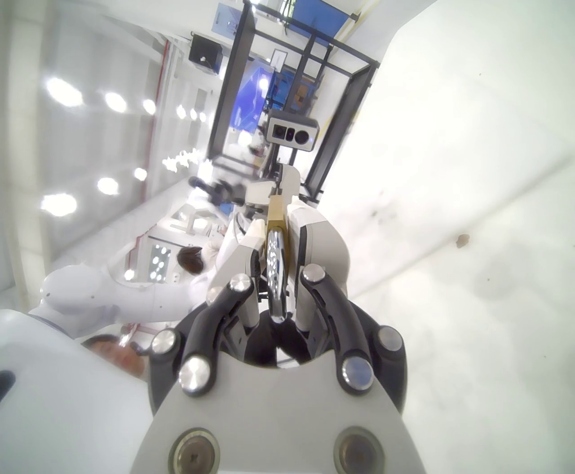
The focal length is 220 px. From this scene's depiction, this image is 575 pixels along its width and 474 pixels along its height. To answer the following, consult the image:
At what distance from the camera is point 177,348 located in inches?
2.73

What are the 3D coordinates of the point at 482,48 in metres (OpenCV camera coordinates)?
(0.233, -0.207, 0.219)

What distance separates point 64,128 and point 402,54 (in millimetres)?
3845

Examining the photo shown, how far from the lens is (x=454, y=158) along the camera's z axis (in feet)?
0.741

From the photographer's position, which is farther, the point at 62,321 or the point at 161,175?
the point at 161,175

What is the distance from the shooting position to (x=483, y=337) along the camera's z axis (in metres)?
0.153

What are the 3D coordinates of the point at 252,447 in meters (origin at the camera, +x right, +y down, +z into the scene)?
(-0.006, 0.050, 0.046)

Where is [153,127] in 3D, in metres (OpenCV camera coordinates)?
(-2.516, -2.015, 4.205)

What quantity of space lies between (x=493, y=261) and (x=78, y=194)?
4.441 meters

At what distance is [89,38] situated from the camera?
7.990ft

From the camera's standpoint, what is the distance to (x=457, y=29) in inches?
10.42

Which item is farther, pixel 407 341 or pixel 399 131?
pixel 399 131

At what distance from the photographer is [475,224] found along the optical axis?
7.32 inches

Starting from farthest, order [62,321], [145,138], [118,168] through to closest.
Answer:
[145,138]
[118,168]
[62,321]

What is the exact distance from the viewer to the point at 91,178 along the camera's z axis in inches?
128.93

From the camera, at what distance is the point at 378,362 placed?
66 millimetres

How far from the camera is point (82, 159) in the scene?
300.5 centimetres

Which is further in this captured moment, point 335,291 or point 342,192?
point 342,192

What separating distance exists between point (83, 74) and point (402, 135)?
3963mm

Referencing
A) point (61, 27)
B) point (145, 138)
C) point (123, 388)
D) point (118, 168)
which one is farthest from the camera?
point (145, 138)

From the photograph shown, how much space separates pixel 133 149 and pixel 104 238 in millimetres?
1694

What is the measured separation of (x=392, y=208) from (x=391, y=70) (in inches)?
13.04

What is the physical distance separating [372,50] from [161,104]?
12.439 ft
